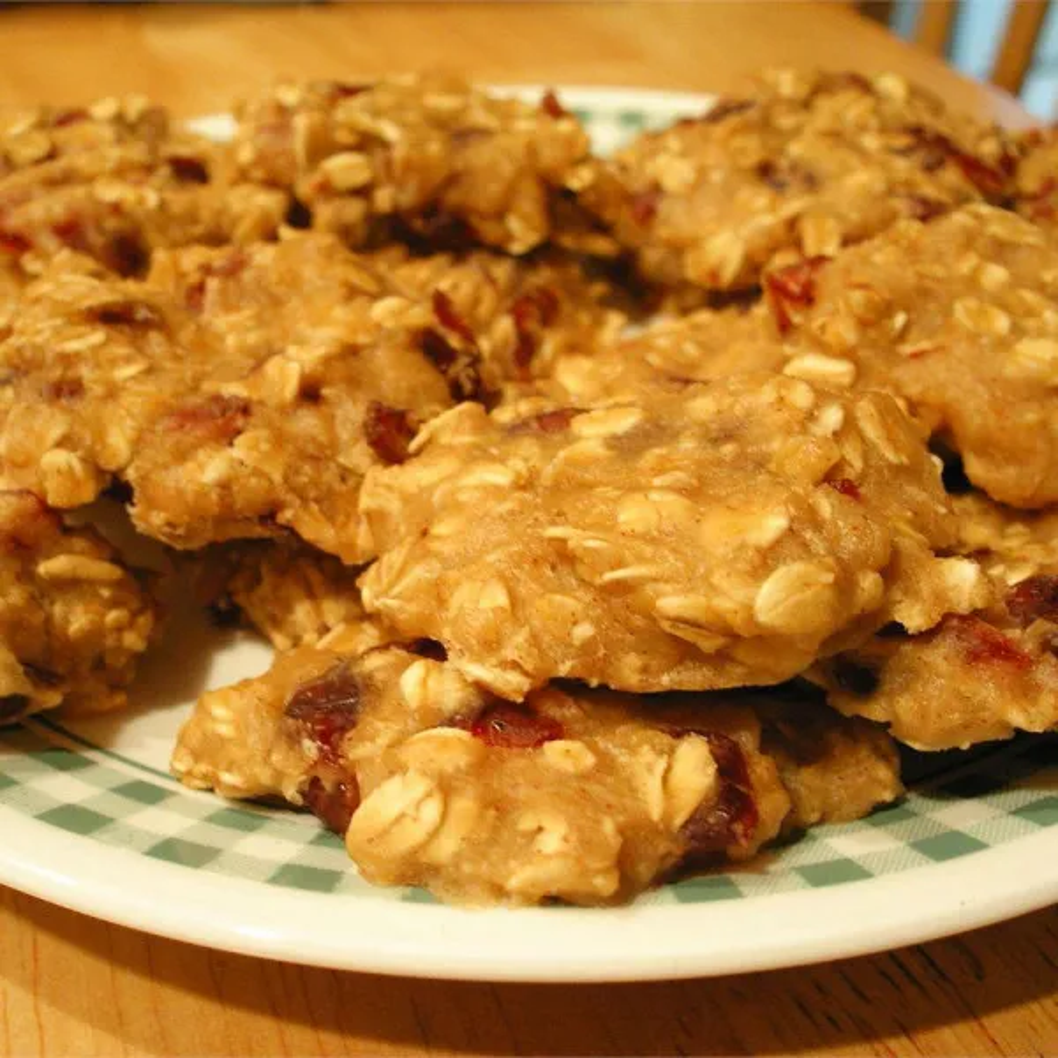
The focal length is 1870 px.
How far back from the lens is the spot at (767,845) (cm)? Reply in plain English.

Maybe 19.2 cm.

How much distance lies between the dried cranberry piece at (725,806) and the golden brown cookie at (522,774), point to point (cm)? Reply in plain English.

The distance is about 2.0 cm.

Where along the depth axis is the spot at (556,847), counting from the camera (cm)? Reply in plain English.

Approximately 17.8 cm.

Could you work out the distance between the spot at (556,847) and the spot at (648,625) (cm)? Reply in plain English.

My estimate is 2.4 cm.

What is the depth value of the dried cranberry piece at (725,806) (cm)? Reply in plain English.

Looks like 18.5 cm.

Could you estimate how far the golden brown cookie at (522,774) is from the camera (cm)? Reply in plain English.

18.5 cm, roughly.

